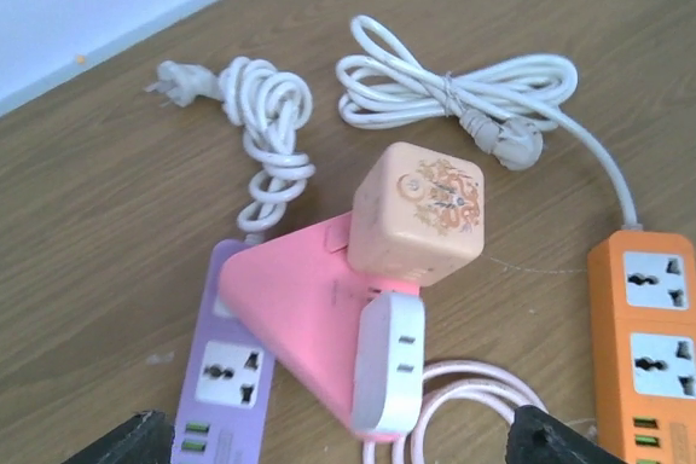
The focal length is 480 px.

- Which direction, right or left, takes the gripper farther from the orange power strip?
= left
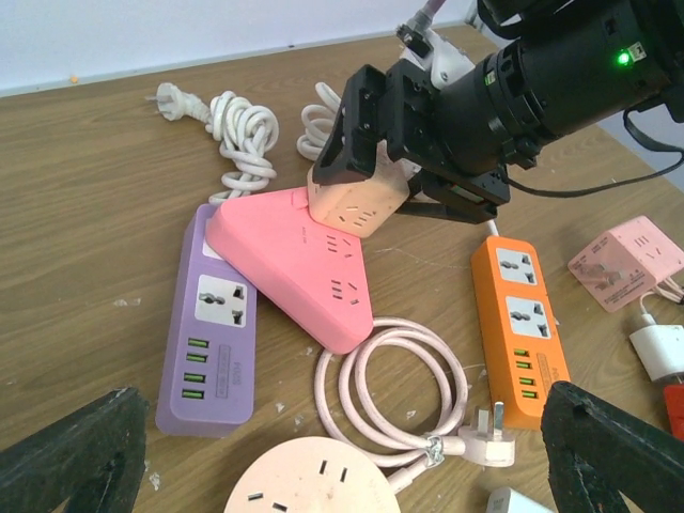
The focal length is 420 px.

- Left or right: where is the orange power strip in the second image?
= right
